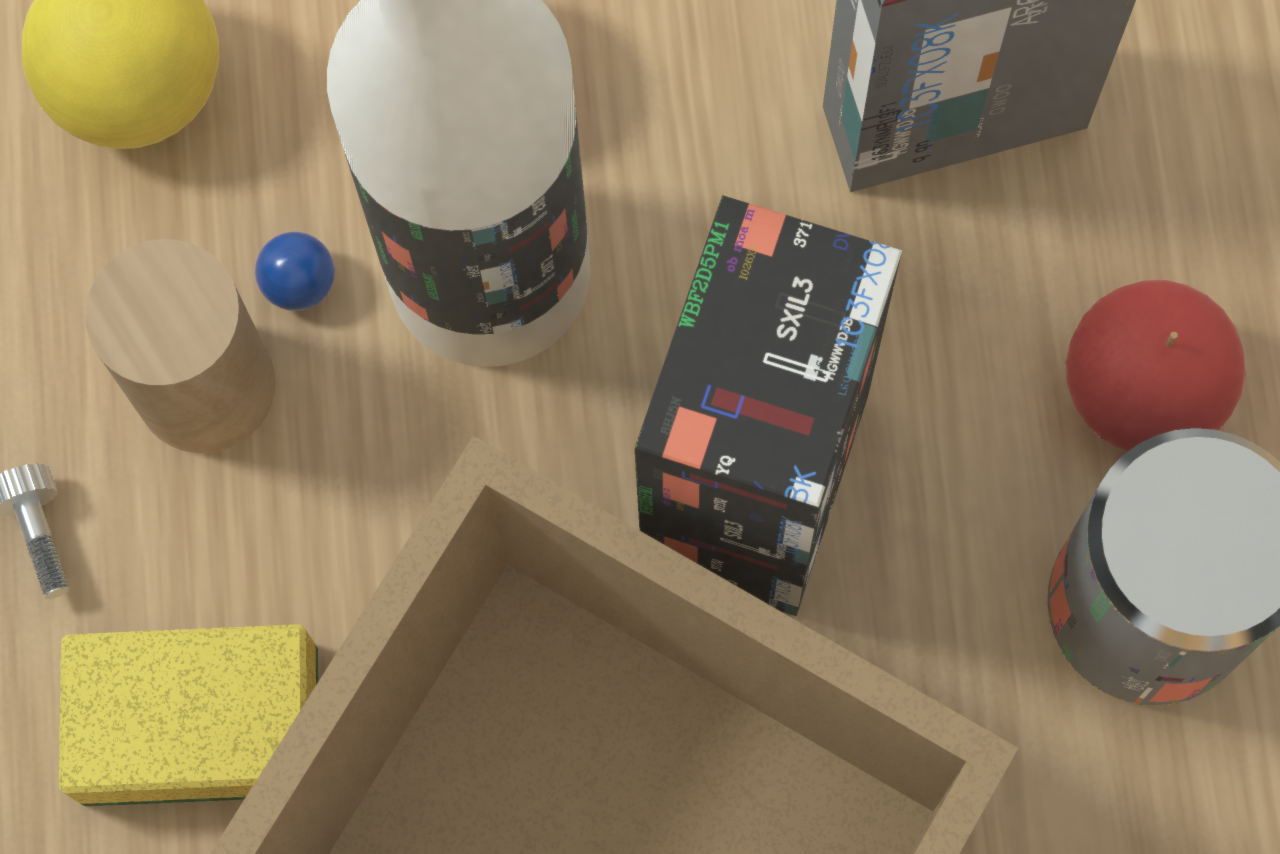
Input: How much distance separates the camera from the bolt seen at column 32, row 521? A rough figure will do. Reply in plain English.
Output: Along the camera's viewing axis, the bolt seen at column 32, row 521 is 39 in out.
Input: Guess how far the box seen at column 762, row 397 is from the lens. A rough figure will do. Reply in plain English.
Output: The distance between the lens and the box seen at column 762, row 397 is 33 in.
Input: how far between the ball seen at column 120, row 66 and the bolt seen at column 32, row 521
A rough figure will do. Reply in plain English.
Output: The bolt seen at column 32, row 521 lies at a distance from the ball seen at column 120, row 66 of about 7 in.
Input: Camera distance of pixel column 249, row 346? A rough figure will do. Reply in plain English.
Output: The camera sees pixel column 249, row 346 at a depth of 38 in.
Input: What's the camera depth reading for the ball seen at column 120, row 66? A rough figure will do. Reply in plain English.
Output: Along the camera's viewing axis, the ball seen at column 120, row 66 is 39 in out.
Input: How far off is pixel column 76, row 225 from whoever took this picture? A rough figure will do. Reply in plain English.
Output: Pixel column 76, row 225 appears at a camera distance of 41 in.
